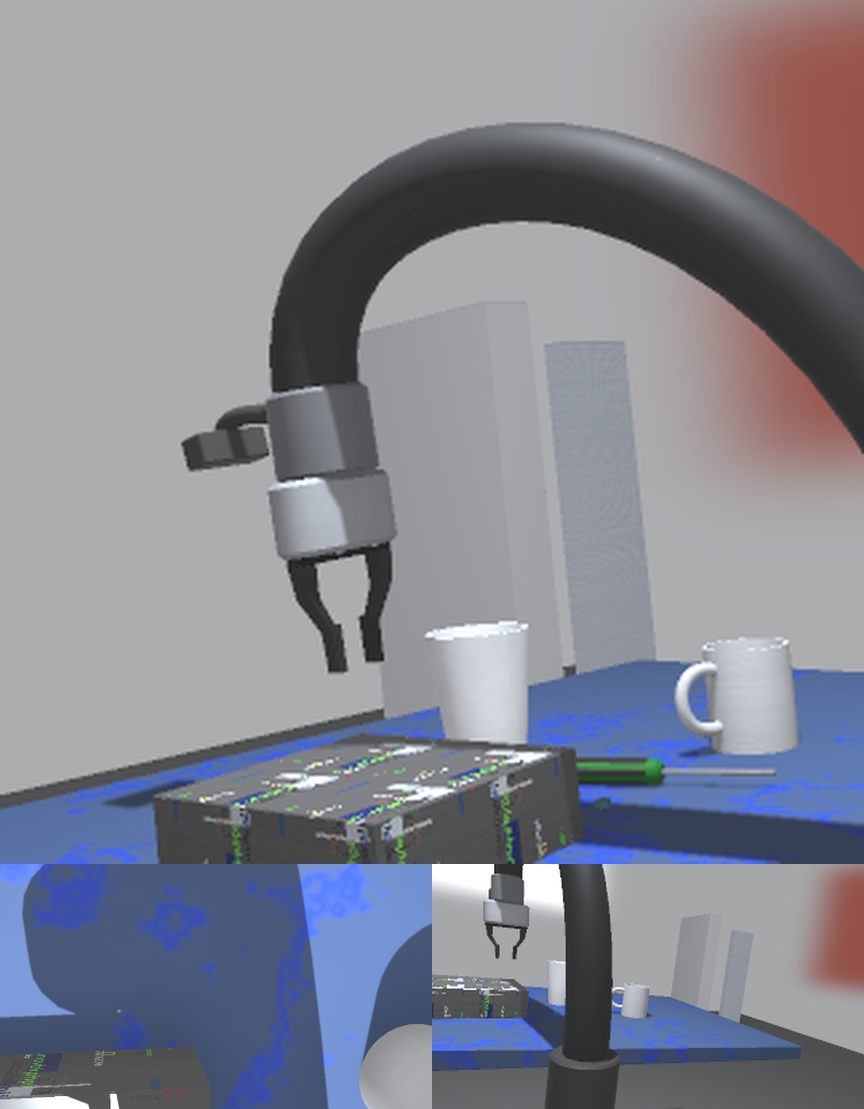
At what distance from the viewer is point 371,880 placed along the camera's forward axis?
26.3cm

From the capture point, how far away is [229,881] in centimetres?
25.1

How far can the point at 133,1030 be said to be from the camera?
0.256 m

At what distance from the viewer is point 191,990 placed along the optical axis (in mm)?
257

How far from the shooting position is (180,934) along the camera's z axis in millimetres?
252

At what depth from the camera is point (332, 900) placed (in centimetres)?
26.1

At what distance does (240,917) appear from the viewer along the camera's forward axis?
255 mm

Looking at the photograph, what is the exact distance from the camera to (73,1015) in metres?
0.249
